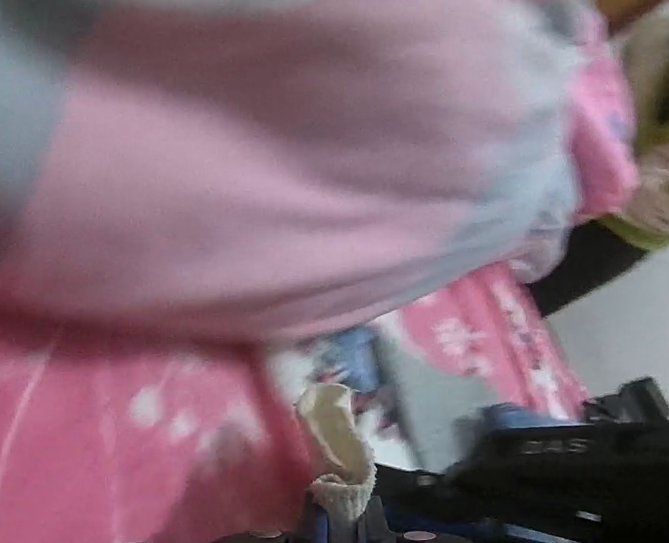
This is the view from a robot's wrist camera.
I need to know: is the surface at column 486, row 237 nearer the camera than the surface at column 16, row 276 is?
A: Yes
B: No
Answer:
B
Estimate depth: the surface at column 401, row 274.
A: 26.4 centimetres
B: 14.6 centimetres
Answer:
A
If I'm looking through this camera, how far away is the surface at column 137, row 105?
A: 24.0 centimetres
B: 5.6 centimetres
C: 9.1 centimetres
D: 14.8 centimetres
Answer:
D
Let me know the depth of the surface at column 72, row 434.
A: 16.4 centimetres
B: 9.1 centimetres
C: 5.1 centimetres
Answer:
A
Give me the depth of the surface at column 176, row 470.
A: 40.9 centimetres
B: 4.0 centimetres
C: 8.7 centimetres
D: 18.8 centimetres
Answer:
D
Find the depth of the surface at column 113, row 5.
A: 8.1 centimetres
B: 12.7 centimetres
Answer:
B
